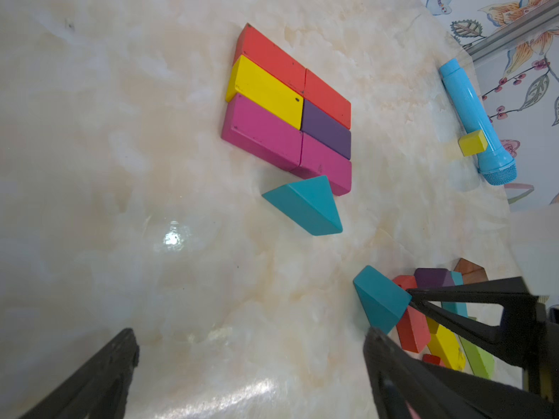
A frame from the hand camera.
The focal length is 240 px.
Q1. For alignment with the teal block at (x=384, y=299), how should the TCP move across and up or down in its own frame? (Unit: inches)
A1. right 4.3 inches / down 2.5 inches

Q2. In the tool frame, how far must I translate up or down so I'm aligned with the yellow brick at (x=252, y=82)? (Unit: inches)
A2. up 3.4 inches

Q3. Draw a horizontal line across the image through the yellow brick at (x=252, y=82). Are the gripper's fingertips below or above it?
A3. below

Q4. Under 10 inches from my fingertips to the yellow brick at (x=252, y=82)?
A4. yep

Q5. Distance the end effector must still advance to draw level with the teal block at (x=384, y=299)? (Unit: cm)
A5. approximately 8.1 centimetres

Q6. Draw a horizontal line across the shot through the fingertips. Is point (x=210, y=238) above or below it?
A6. above

